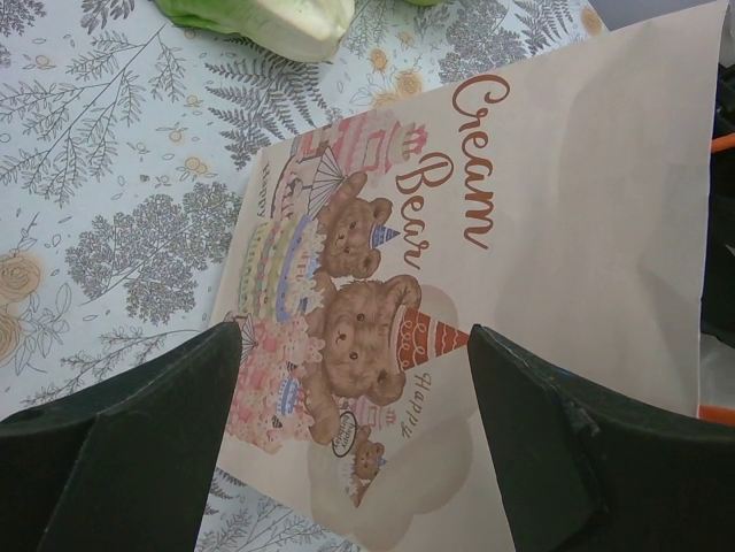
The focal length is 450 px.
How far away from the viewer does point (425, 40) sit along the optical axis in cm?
46.3

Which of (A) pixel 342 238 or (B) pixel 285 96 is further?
(B) pixel 285 96

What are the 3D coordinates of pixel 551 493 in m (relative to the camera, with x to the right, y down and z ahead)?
(0.038, 0.042, 0.087)

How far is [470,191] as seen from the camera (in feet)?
0.57

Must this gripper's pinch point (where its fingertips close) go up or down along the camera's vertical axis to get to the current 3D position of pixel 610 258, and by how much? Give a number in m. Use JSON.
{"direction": "up", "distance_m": 0.025}

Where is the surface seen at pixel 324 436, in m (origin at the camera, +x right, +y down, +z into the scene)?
(-0.015, 0.070, 0.202)

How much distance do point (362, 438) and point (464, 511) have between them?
52mm

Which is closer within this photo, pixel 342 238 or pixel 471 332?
pixel 471 332

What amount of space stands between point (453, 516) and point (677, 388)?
0.263 feet

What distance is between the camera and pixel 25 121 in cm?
30.3

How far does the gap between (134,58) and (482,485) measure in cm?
36.9

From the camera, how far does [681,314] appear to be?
0.12m

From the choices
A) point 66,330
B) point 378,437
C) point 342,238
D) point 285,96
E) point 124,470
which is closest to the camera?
point 124,470

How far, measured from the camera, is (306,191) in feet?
0.87

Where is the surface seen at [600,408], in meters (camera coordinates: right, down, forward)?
(0.043, 0.023, 0.079)

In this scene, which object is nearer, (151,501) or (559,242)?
(151,501)

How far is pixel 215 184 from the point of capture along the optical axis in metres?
0.35

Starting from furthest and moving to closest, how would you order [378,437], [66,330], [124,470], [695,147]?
[66,330], [378,437], [695,147], [124,470]

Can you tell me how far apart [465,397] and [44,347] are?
28.0cm

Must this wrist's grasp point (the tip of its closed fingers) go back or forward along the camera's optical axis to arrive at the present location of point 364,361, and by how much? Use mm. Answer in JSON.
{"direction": "forward", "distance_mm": 45}

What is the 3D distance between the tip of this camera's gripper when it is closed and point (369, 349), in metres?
0.05

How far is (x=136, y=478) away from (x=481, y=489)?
0.349ft

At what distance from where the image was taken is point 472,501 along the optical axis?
0.478 ft

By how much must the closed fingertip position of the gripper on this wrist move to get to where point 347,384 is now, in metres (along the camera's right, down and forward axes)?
(-0.004, 0.028, 0.049)

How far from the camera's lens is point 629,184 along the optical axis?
0.452 ft

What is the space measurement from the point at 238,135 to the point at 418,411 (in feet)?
0.94

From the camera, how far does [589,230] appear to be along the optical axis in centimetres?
13.9
